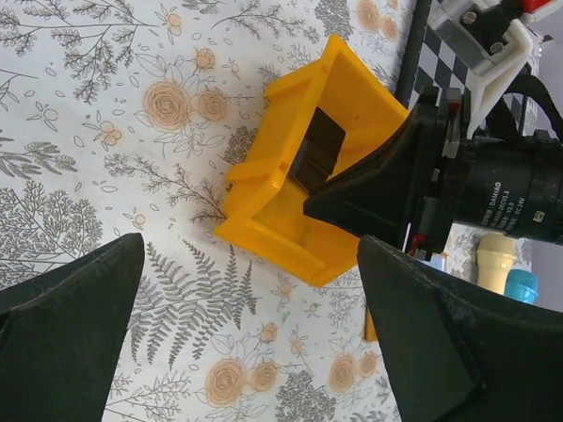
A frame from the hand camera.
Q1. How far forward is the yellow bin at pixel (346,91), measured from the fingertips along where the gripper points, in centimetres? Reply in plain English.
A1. To be level with the yellow bin at pixel (346,91), the gripper must still advance 21.4 cm.

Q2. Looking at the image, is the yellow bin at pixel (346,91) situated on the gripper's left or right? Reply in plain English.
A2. To grasp the yellow bin at pixel (346,91), the jaws have to slide right.

